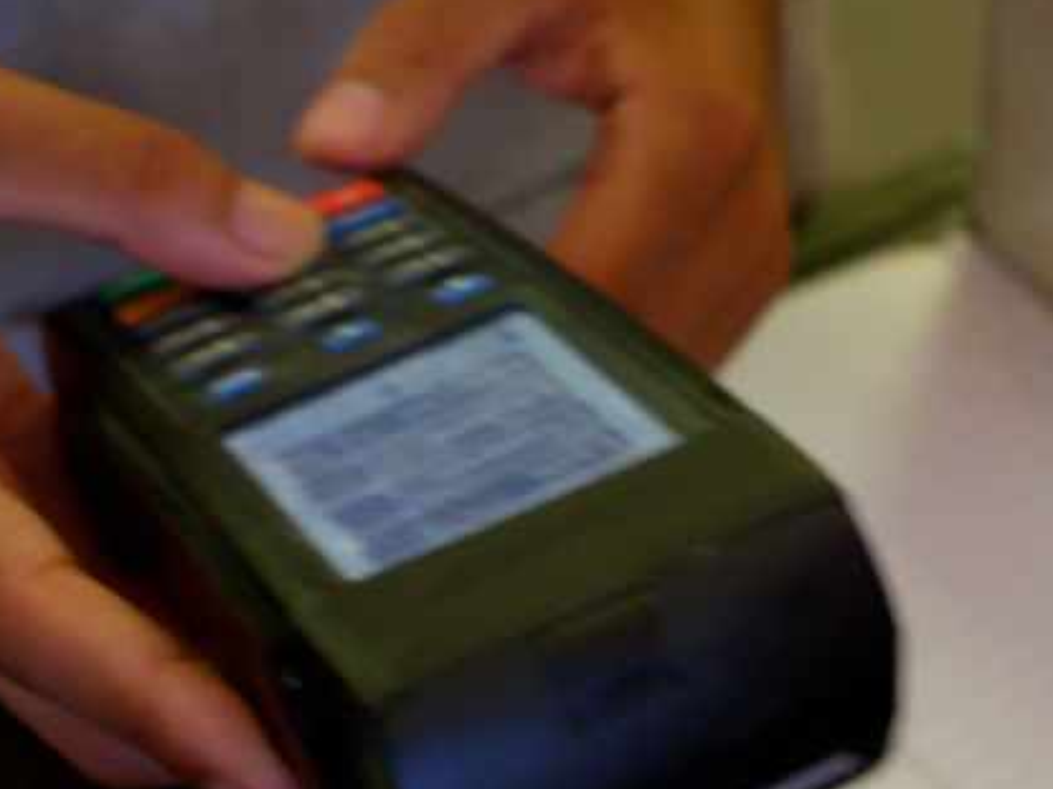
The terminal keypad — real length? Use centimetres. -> 5.9
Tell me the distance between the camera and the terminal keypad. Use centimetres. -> 60.4
